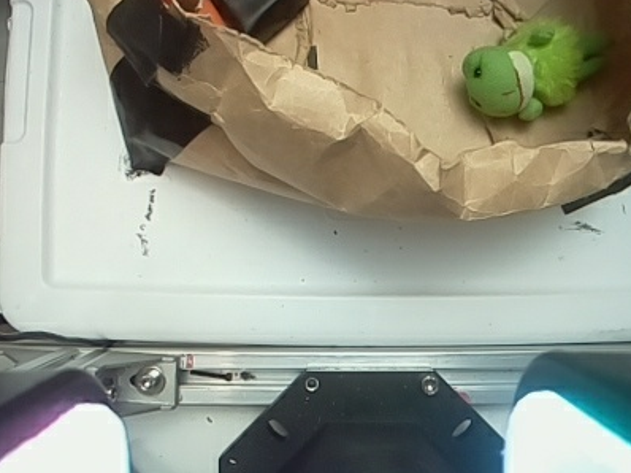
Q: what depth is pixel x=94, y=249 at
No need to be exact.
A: Estimated at 28 centimeters.
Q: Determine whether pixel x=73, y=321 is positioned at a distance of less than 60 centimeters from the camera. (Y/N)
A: Y
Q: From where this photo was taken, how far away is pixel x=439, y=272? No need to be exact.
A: Roughly 28 centimeters.
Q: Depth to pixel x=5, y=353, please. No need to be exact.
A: It's about 29 centimeters away.
